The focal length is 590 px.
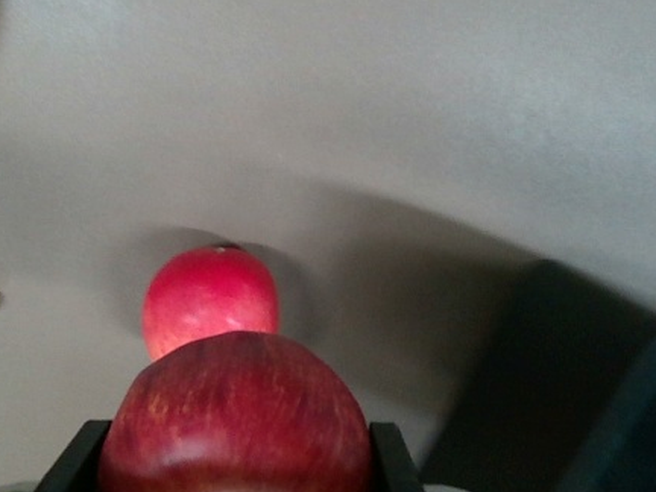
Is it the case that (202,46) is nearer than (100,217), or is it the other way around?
(202,46)

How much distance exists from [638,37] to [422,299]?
19.0 centimetres

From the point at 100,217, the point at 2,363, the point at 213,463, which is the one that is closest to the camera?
the point at 213,463

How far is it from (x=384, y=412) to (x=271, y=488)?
28.6 centimetres

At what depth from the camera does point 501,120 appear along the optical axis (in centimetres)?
34.4

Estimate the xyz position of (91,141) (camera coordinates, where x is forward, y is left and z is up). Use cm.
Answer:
(32.2, 13.4, 5.9)

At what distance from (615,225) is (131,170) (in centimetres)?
29.2

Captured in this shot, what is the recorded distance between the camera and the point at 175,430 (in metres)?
0.123

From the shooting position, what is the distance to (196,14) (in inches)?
12.10

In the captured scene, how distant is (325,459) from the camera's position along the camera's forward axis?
0.126 meters

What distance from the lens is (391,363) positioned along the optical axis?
0.387 meters

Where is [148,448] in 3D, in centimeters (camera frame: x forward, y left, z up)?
(12.3, 3.8, -4.3)

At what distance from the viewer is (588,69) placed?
0.340m

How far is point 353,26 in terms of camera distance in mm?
319

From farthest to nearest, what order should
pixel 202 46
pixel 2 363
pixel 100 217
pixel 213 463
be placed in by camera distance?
pixel 2 363 → pixel 100 217 → pixel 202 46 → pixel 213 463

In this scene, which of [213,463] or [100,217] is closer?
[213,463]

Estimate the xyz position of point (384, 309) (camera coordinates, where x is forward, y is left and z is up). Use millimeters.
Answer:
(374, -35, -39)

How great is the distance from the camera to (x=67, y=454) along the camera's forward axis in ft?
0.429

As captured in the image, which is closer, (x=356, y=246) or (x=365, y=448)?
(x=365, y=448)

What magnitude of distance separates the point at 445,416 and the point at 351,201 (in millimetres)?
163

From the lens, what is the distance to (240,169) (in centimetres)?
33.6

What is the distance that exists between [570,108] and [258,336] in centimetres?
26.8

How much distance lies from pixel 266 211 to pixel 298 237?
0.98 inches
